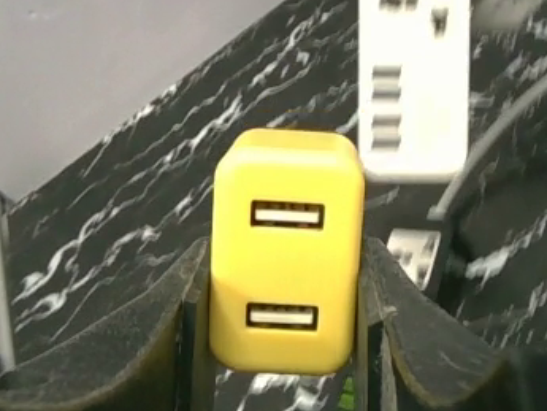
Work out how much farther the surface at (325, 108) lies from the camera than the surface at (432, 399) does. In cm, please.

50.6 centimetres

the depth at the surface at (305, 0)? In cm, please.

67.1 centimetres

How much farther from the viewer is the surface at (546, 157) than the surface at (165, 397)? In cm, please.

33.8 centimetres

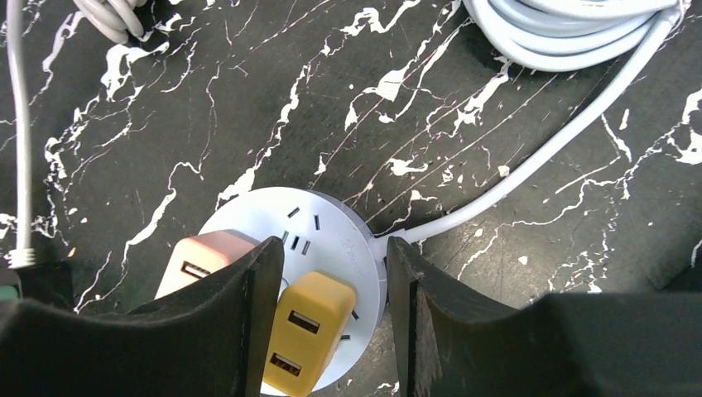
Work out how much farther the surface at (200, 83) lies from the camera than the surface at (608, 171) does. In cm, please.

4.8 centimetres

the depth at the surface at (24, 243)? In cm, please.

24.2 centimetres

How much farther from the viewer is the surface at (302, 185) than the surface at (492, 318)? In cm, please.

14.9 centimetres

